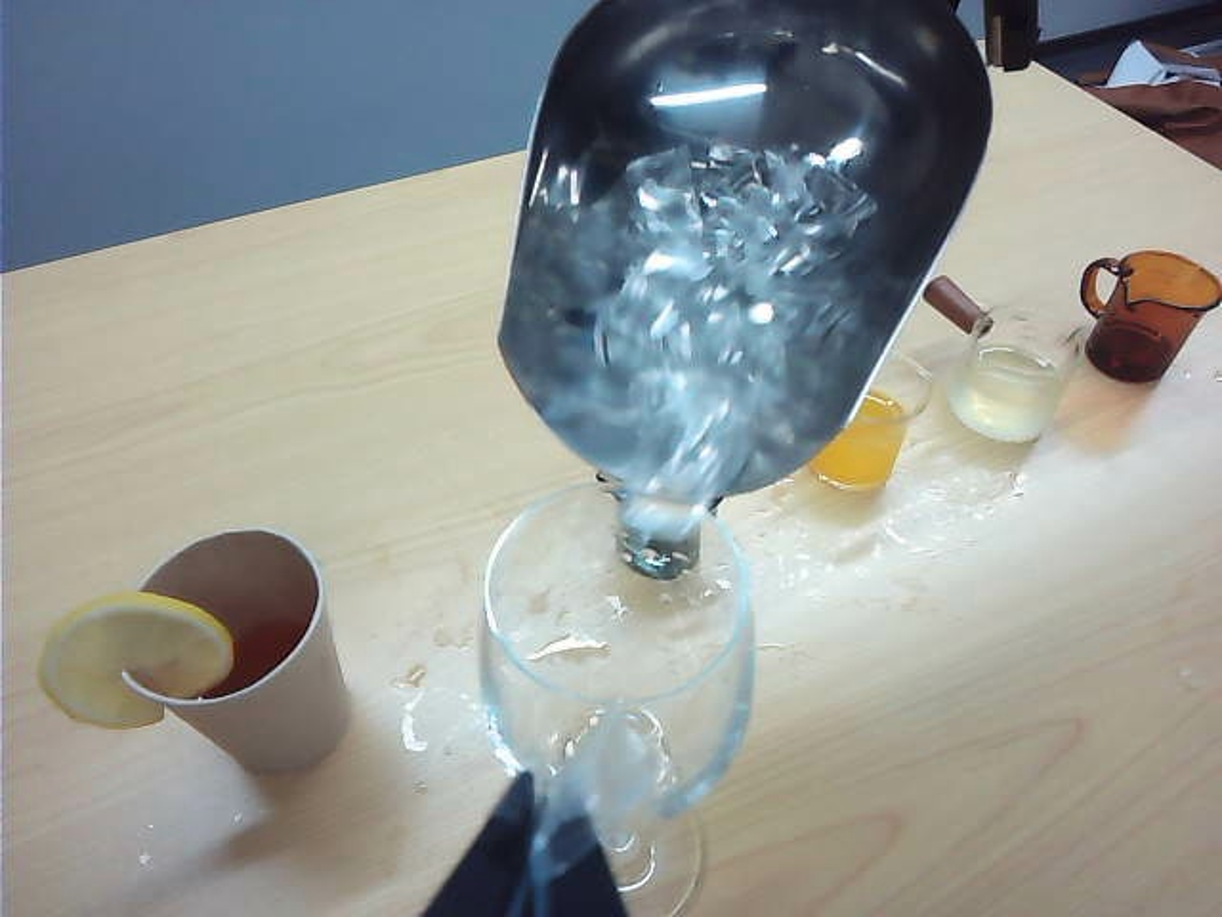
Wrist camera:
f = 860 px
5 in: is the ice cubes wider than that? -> No
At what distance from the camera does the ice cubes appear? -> Around 8.9 in
